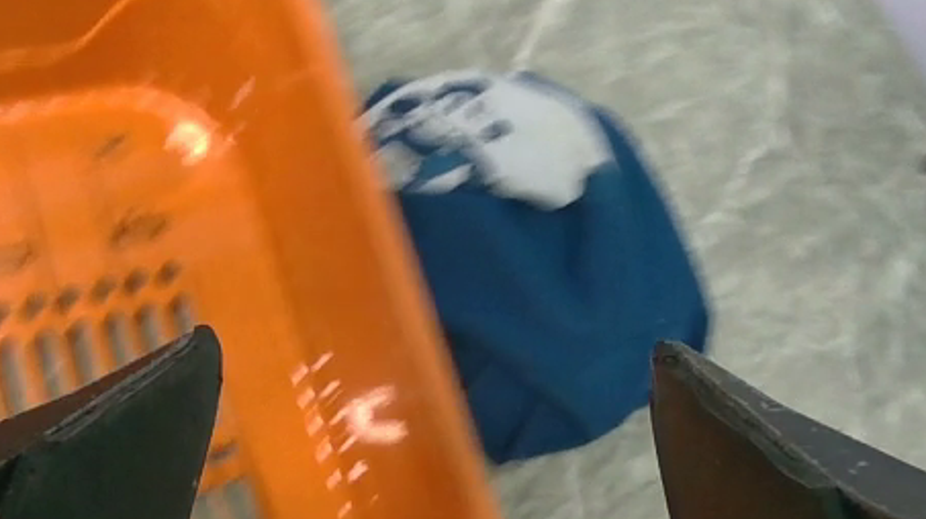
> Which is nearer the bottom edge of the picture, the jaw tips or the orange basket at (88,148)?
the jaw tips
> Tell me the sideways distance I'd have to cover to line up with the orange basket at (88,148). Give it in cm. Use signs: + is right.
-19.0
